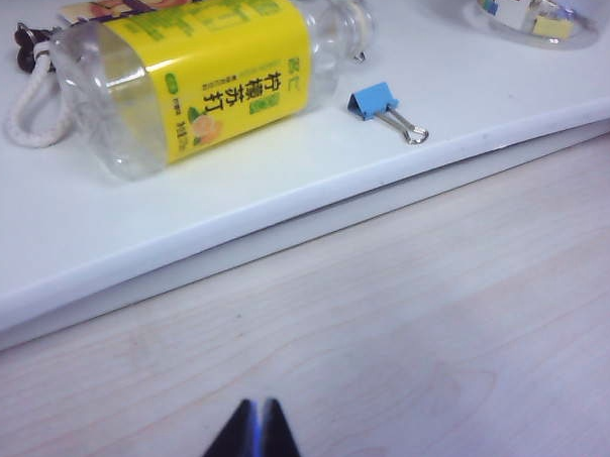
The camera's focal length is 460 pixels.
- depth offset pixel (331, 296) relative to pixel (212, 204): 4.0 cm
- pixel (137, 211) or pixel (387, 56) in front: pixel (137, 211)
- farther from camera (pixel (505, 328) vs pixel (226, 233)): pixel (505, 328)
- depth reading for pixel (246, 238): 22.1 cm
